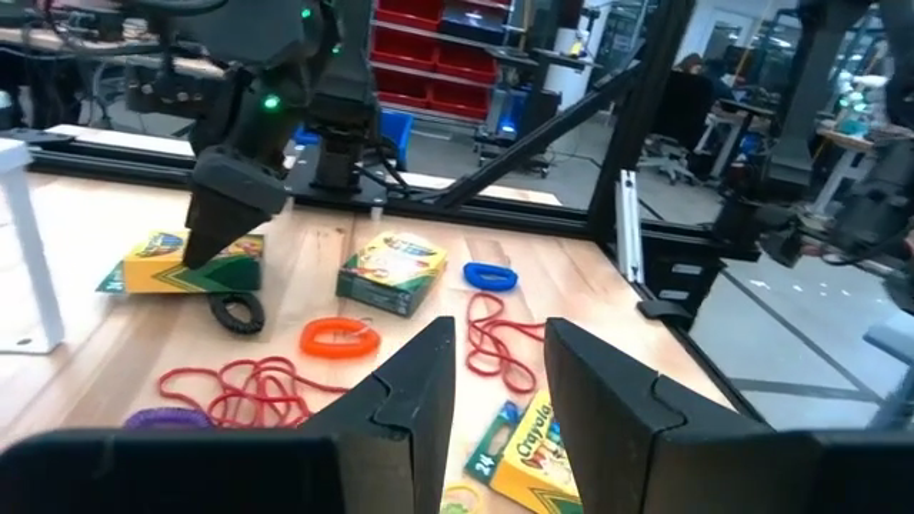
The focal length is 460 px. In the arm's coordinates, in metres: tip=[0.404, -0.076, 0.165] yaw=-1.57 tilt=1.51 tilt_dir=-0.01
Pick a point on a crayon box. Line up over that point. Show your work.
Crayon box: pixel (521, 443)
Going straight down, the gripper lands: below the picture
Gap right in the picture: about 0.049 m
Gap up in the picture: about 0.115 m
Picture right, in the arm's axes = (cos(yaw), sin(yaw)) = (cos(-1.57), sin(-1.57)) = (0.001, -1.000)
Picture up, in the arm's axes = (-sin(yaw), cos(yaw)) = (1.000, 0.001)
Move = gap right * picture right + gap up * picture up = 0.049 * (0.001, -1.000) + 0.115 * (1.000, 0.001) = (0.115, -0.049) m
Goal = tip + move = (0.404, -0.076) + (0.115, -0.049) = (0.519, -0.125) m
Length of the move = sqrt(0.115^2 + (-0.049)^2) = 0.125 m
Lined up to begin with (within 0.02 m)? 0.125 >= 0.02, so no
